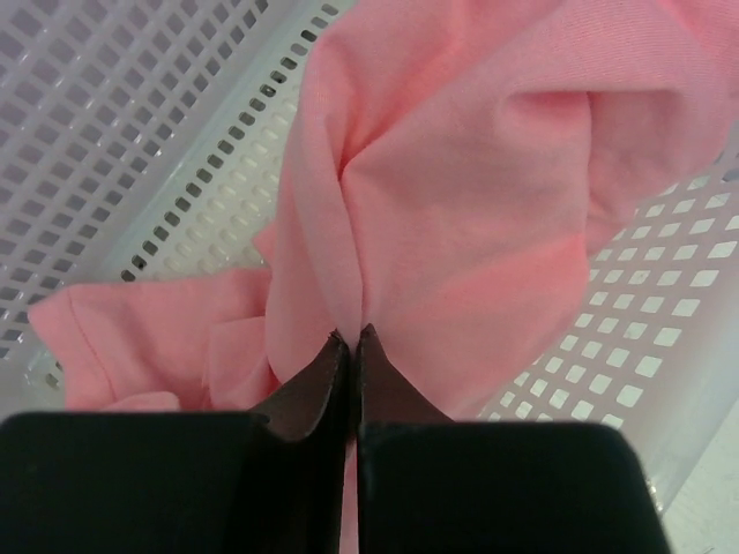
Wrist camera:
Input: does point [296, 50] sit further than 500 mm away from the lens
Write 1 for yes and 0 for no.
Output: 0
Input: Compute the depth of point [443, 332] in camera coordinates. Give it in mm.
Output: 155 mm
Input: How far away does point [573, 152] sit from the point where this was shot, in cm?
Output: 14.4 cm
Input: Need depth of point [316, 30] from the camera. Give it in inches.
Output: 9.4 in
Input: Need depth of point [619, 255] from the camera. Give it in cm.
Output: 17.0 cm
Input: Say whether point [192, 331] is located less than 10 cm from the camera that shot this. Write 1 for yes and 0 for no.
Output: 0
